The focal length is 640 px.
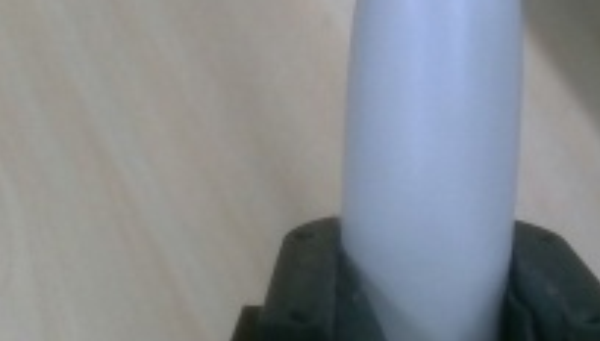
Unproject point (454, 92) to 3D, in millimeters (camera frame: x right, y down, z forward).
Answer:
(20, -10, 81)

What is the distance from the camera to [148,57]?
0.218 m

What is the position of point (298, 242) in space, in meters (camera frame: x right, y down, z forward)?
(0.000, 0.011, 0.095)

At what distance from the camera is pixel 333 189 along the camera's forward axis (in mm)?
198

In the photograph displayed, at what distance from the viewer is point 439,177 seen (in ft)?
0.268

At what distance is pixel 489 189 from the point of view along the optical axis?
8.3 centimetres

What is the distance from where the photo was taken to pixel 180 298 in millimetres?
194

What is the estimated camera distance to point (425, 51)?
0.266ft

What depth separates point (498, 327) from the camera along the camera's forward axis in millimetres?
87

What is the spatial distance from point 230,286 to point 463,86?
0.128m

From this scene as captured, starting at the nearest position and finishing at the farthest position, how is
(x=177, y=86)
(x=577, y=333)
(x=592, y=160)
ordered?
(x=577, y=333) → (x=592, y=160) → (x=177, y=86)

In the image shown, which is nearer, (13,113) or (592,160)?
(592,160)

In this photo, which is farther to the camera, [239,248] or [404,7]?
[239,248]

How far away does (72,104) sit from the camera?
0.217 meters

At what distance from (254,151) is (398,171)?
0.124 meters

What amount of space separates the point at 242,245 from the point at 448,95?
125mm

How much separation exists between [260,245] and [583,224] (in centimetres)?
9.8

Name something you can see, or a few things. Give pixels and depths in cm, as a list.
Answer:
- toothbrush (433, 210): 8.2 cm
